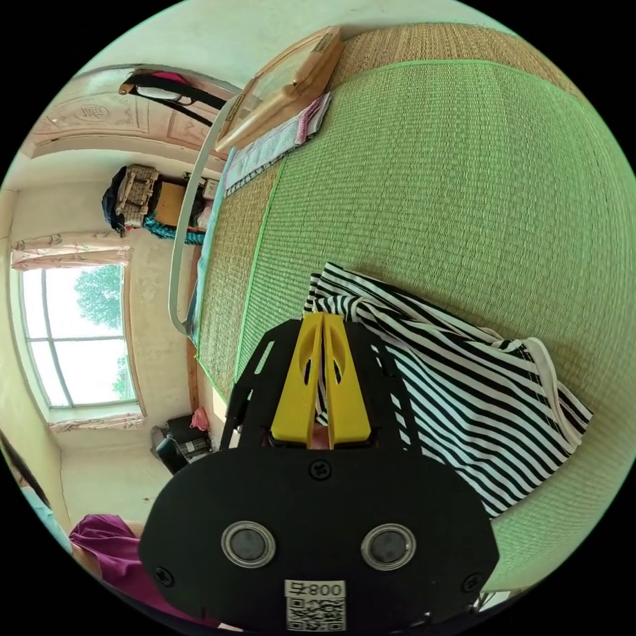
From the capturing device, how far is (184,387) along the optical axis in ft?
10.10

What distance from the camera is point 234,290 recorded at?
1.145ft

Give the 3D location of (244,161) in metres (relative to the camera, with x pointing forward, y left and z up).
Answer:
(0.334, 0.168, 0.354)

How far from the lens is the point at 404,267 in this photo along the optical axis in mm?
143

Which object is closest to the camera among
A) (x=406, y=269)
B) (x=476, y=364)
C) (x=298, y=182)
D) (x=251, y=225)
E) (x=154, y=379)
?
(x=476, y=364)

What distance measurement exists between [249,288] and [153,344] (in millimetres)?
3373

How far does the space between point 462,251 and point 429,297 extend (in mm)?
42

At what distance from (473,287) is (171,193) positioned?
2.42 meters

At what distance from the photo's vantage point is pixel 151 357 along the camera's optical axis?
2463mm

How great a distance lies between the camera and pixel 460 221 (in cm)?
11.0

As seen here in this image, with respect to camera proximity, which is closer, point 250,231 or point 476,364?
point 476,364

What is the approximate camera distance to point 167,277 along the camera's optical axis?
2.24m

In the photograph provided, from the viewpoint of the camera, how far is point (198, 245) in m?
2.31

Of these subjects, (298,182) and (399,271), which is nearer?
(399,271)

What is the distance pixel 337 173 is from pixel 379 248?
113 mm

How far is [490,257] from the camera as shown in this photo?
97mm

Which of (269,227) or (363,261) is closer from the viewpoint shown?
(363,261)

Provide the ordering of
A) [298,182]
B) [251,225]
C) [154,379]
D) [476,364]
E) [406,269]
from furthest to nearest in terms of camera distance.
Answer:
[154,379] → [251,225] → [298,182] → [406,269] → [476,364]

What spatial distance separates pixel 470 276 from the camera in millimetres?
109

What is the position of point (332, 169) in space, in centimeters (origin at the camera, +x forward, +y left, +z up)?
(18.9, -1.6, 17.5)

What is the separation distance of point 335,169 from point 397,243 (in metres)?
0.13

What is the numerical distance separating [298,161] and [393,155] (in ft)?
0.50

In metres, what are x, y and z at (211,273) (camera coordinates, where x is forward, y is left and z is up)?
(0.449, 0.277, 0.116)
